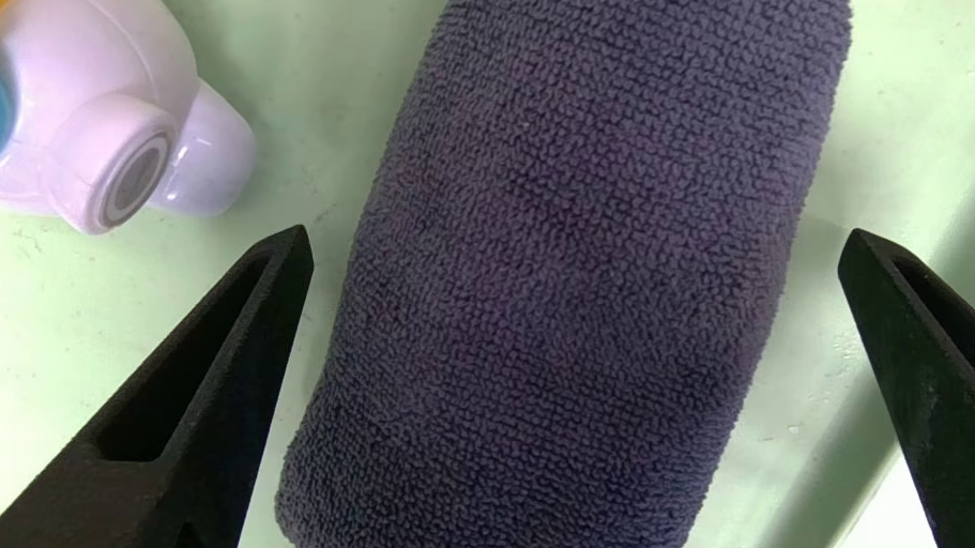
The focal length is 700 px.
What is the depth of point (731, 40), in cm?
8.2
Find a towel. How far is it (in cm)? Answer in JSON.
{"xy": [572, 247], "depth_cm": 8.8}
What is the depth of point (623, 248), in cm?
8.7
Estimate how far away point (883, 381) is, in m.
0.10
